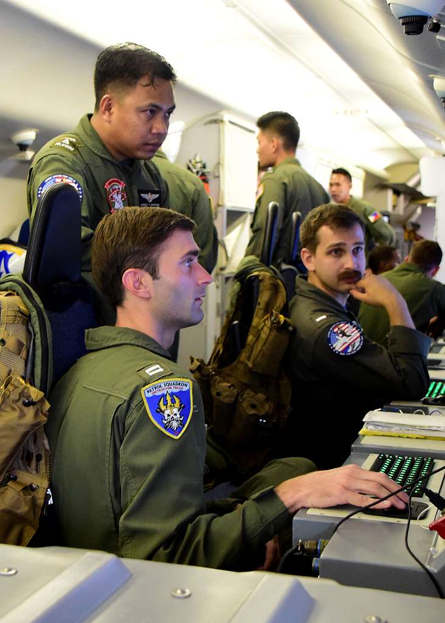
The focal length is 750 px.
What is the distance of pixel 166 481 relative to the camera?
50.7 inches

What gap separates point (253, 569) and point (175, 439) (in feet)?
1.17

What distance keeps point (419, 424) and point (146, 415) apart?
2.62ft

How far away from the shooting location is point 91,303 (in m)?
1.65

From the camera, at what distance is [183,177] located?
121 inches

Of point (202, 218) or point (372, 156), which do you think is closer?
point (202, 218)

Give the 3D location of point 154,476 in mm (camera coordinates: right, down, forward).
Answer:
(-114, 277, 1264)

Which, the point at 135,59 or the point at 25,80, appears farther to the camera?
the point at 25,80

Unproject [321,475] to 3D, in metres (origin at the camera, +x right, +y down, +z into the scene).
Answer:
(0.19, 0.31, 1.41)

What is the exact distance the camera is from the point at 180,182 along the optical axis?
3.02 metres

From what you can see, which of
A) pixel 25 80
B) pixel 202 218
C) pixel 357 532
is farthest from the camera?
pixel 25 80

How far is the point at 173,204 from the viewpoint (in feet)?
9.61

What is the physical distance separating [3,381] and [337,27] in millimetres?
3268

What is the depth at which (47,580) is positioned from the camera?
0.72 m

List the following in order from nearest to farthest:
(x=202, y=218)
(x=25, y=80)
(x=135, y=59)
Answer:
1. (x=135, y=59)
2. (x=202, y=218)
3. (x=25, y=80)

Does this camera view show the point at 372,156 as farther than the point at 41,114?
Yes

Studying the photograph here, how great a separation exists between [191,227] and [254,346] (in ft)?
2.69

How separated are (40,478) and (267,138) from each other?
10.6 feet

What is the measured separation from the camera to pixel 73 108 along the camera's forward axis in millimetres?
4070

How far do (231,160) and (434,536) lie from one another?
17.3ft

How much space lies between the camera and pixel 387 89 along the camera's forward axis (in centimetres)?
565

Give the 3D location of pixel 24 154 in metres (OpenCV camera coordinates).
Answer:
(-0.98, -0.78, 3.70)

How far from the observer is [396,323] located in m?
2.56
